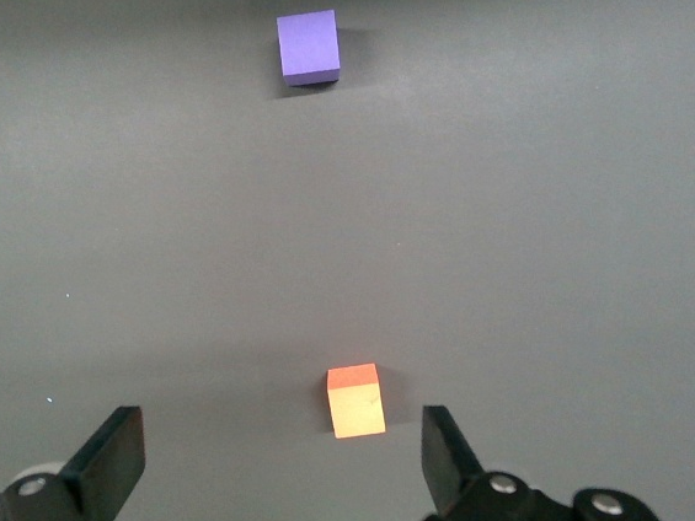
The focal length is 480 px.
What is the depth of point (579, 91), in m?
0.548
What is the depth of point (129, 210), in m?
0.601
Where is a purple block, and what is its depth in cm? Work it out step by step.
Position in the image: (309, 48)
Edge pixels: (279, 52), (339, 45)
Size in the image = √((339 - 279)² + (52 - 45)²) = 60 px
Physical size ≈ 6.5 cm
Depth = focal length × physical size / size in the image = 480 × 6.5 / 60 = 52.0 cm
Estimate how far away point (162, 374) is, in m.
0.636
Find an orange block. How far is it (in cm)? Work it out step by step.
Position in the image: (356, 401)
Edge pixels: (350, 367), (360, 436)
Size in the image = √((360 - 350)² + (436 - 367)²) = 70 px
Physical size ≈ 8.4 cm
Depth = focal length × physical size / size in the image = 480 × 8.4 / 70 = 57.6 cm
